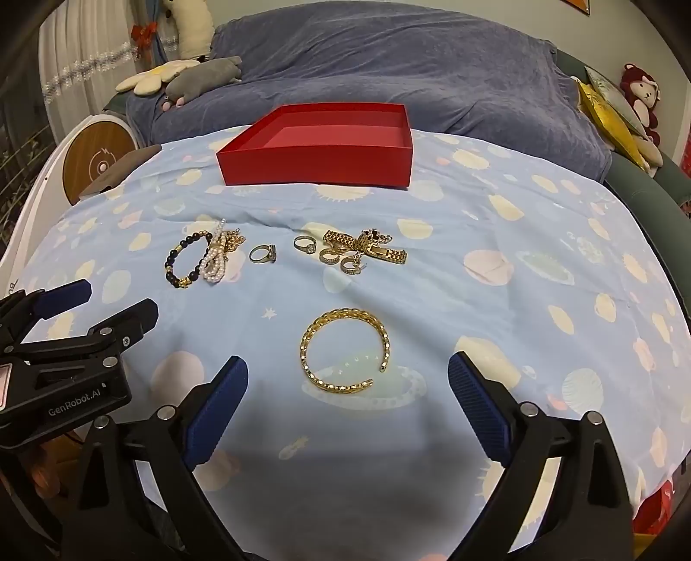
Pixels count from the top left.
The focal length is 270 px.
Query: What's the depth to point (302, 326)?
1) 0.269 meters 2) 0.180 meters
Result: 2
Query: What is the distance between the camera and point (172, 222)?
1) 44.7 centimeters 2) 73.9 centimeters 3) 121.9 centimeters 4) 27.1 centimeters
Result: 4
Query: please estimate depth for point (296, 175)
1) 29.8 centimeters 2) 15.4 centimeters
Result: 1
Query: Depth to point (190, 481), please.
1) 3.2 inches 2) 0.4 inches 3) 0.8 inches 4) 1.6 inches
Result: 4
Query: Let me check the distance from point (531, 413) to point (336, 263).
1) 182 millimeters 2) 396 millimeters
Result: 1
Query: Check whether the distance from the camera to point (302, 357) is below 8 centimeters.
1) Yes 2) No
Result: 2
